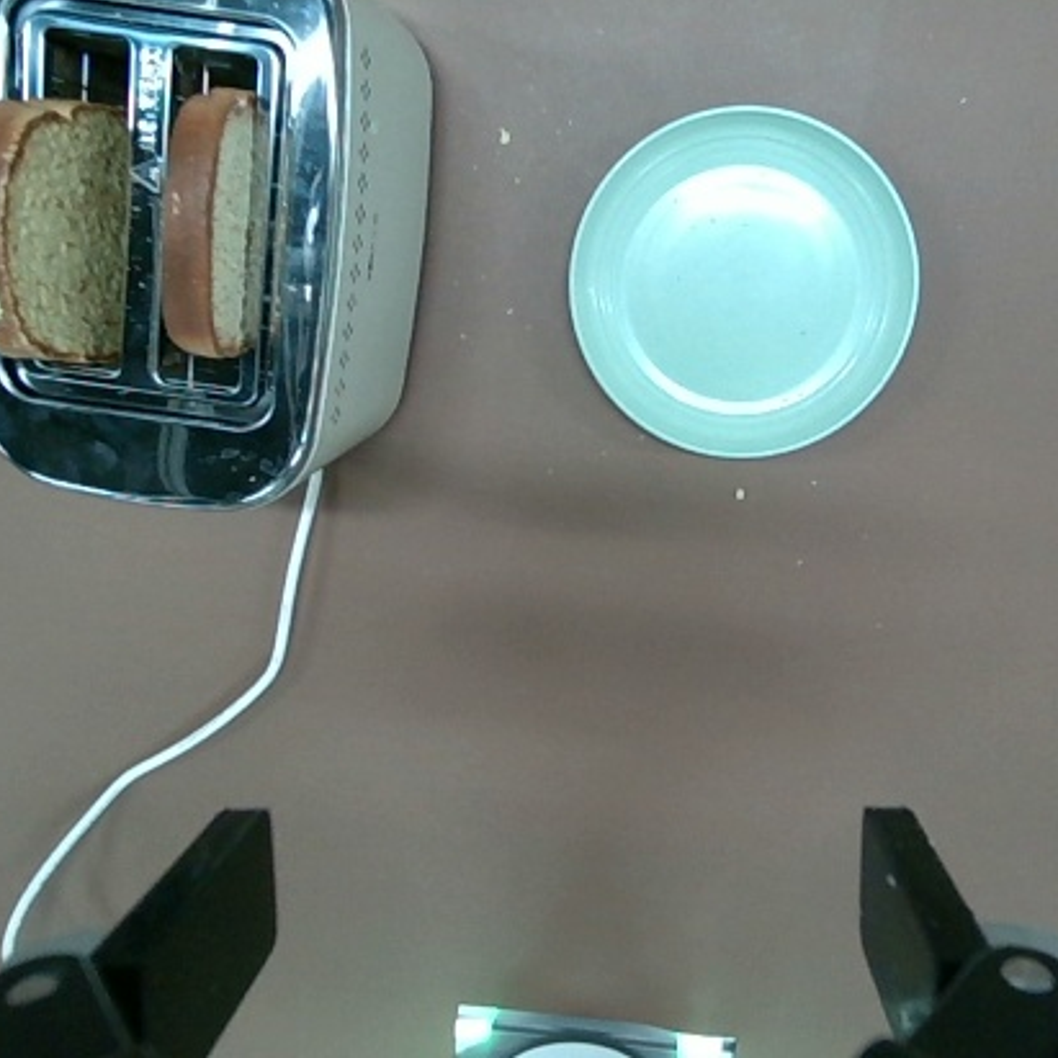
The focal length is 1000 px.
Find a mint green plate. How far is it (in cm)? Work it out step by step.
Location: (742, 271)
Edges: (743, 106), (743, 456)
Apparent span = 456 − 106 = 350 px
Actual span ≈ 19.9 cm
Depth = focal length × actual span / apparent span = 1000 × 19.9 / 350 = 56.9 cm
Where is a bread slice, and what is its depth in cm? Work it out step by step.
Location: (45, 163)
Edges: (45, 101), (45, 356)
Apparent span = 356 − 101 = 255 px
Actual span ≈ 9.9 cm
Depth = focal length × actual span / apparent span = 1000 × 9.9 / 255 = 38.8 cm
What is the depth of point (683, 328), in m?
0.589
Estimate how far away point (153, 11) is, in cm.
39.2
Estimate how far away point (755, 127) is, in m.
0.556
